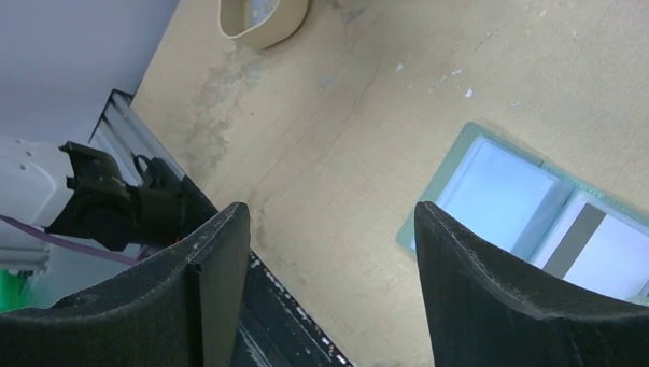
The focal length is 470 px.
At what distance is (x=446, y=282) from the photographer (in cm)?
10.7

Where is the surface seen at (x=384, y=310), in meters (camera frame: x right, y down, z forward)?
(0.047, 0.099, 0.368)

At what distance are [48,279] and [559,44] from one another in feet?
2.602

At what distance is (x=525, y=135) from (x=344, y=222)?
0.165 m

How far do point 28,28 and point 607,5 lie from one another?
666mm

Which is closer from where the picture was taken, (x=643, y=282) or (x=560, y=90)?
(x=643, y=282)

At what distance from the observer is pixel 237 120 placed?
0.526 metres

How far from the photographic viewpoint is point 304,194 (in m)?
0.444

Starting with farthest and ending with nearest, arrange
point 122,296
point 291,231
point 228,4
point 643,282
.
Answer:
1. point 228,4
2. point 291,231
3. point 643,282
4. point 122,296

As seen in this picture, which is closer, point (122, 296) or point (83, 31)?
point (122, 296)

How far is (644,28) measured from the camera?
28.1cm

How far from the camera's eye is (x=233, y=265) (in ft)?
0.408

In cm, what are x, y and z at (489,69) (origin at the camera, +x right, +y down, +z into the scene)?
(12.3, -8.5, 34.3)

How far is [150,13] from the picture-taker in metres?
0.698

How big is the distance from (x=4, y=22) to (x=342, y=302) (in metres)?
0.561

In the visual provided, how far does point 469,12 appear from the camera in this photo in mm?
361

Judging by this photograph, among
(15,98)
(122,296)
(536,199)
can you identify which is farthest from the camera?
(15,98)

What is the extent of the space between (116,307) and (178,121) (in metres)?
0.569

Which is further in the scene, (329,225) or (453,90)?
(329,225)

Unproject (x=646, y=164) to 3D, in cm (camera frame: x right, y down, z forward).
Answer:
(19.1, -1.1, 27.0)

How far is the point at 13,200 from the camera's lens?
39.6 centimetres

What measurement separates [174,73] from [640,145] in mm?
547

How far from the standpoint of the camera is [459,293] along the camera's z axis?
96 millimetres
